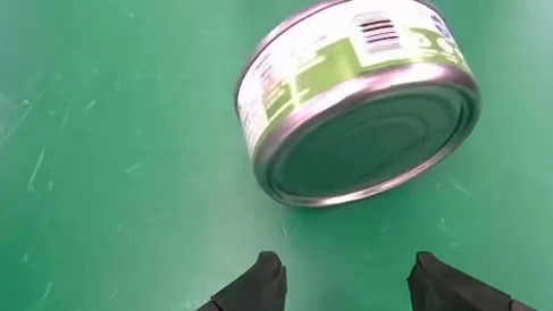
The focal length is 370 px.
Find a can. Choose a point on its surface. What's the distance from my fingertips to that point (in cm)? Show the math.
Where the fingertips would meet: at (346, 272), depth: about 11.0 cm
Can: at (358, 94), depth: about 10.1 cm
Forward = object depth - fingertip depth = 10.1 - 11.0 = -0.9 cm
Right of the fingertips: about 0.2 cm
Down from the fingertips: about -5.0 cm
Straight-line distance = sqrt(forward^2 + right^2 + down^2) = sqrt((-0.9)^2 + 0.2^2 + (-5.0)^2) = 5.1 cm
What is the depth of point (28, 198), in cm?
18.2
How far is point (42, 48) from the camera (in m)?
0.219
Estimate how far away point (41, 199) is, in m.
0.182
